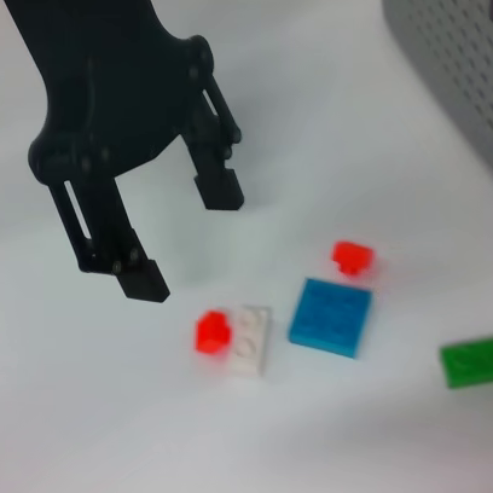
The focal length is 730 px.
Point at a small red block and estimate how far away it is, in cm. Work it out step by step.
Location: (214, 332)
Edges: (213, 311), (213, 354)
Size in pixels = 354 − 311 = 43 px
True size ≈ 2.0 cm
Depth = focal length × true size ÷ size in pixels = 730 × 2.0 ÷ 43 = 34.0 cm
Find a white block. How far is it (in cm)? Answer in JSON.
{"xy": [253, 338], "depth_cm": 34.3}
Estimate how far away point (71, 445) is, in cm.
34.2
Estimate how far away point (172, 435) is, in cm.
33.2
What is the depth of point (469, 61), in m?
0.326
